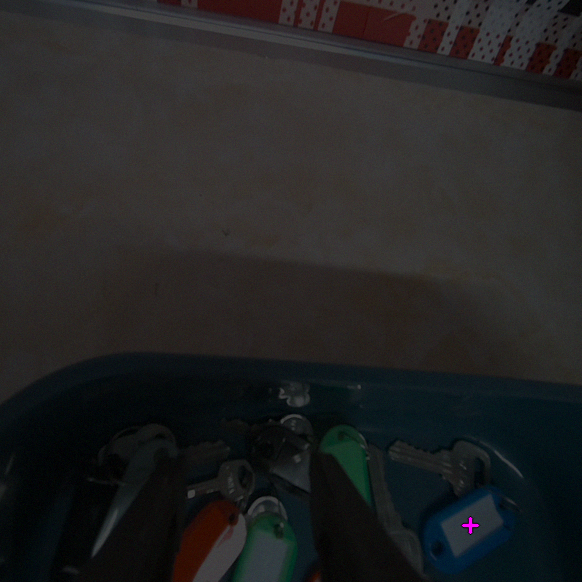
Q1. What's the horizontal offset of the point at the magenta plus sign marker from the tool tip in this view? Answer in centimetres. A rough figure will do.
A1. Right 10 centimetres

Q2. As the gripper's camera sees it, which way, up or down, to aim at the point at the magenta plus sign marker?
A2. Down

